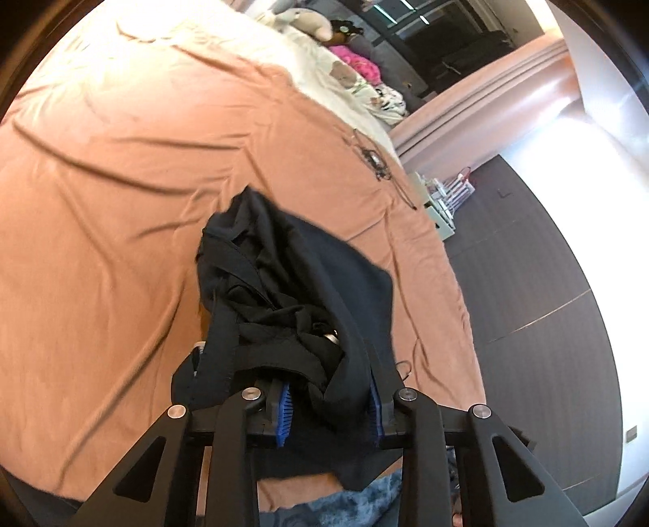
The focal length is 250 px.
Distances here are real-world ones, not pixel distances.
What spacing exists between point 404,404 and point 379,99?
1.638 metres

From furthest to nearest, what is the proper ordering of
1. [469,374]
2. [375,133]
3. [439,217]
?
[439,217] > [375,133] > [469,374]

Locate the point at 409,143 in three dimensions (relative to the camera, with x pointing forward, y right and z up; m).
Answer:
(1.347, 0.531, 0.858)

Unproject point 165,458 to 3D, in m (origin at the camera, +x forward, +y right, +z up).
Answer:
(0.044, -0.044, -0.049)

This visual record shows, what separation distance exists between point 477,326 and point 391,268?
1.164 meters

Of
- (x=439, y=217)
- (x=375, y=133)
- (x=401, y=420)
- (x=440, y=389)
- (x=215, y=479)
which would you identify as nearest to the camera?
(x=215, y=479)

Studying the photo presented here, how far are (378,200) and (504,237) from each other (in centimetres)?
124.0

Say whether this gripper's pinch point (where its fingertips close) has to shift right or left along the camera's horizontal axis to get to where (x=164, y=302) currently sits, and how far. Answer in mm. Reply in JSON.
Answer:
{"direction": "left", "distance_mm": 141}

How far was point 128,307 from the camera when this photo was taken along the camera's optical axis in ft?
0.529

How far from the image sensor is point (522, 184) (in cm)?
122.8

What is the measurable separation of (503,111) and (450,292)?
56.04 inches

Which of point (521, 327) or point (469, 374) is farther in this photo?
point (521, 327)

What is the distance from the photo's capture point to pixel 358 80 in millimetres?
1117

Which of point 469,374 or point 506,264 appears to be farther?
point 506,264

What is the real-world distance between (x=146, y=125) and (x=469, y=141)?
1.770 metres

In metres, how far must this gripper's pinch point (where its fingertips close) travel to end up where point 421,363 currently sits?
0.367

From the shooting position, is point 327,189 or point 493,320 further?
point 493,320

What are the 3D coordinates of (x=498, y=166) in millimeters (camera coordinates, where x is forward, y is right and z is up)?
(1391, 1292, 845)

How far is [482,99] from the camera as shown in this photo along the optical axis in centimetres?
100.6

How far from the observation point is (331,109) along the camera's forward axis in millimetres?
756

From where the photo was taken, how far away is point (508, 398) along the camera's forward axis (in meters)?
1.005

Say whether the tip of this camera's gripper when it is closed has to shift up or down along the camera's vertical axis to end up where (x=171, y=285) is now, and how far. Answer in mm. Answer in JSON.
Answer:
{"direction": "up", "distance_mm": 29}

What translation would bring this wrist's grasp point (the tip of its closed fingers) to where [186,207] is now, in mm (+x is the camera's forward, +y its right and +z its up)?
(109, -155, 115)

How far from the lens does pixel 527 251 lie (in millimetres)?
1149

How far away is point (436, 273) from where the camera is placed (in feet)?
2.297

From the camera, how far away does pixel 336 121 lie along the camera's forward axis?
0.678 m

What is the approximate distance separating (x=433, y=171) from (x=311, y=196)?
1462 millimetres
